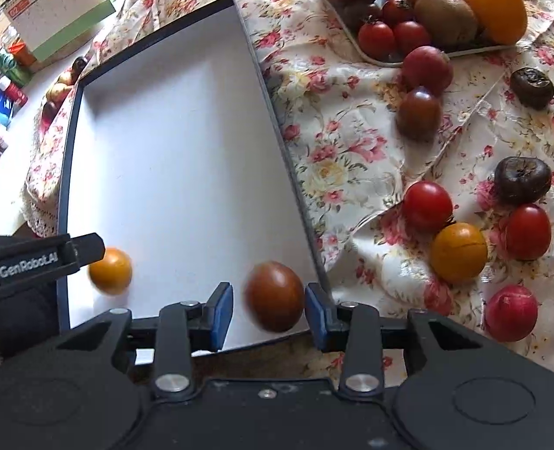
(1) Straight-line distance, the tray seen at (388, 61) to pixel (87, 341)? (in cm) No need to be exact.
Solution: Roughly 28 cm.
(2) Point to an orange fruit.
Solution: (110, 270)
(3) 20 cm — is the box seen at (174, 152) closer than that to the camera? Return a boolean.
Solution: false
